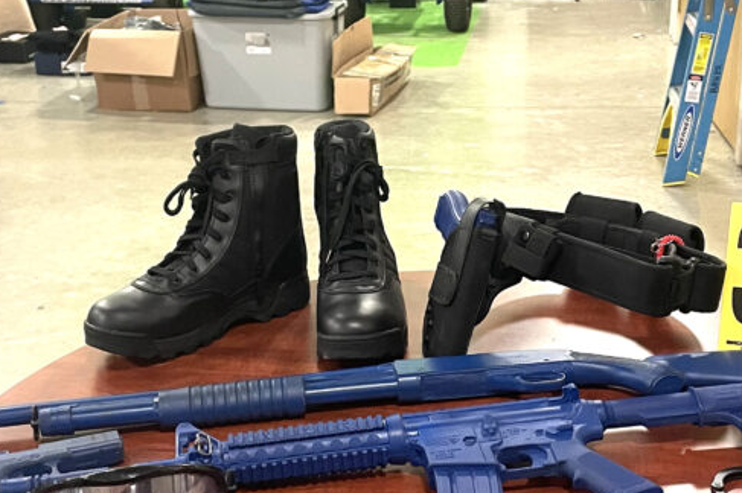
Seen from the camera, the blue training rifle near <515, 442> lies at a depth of 1.79m.
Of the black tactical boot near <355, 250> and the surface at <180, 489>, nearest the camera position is the surface at <180, 489>.
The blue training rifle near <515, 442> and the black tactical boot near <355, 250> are 0.43m apart.
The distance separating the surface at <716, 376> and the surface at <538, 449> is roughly 0.22m.
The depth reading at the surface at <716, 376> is 1.89m.
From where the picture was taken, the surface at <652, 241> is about 2.10m away.
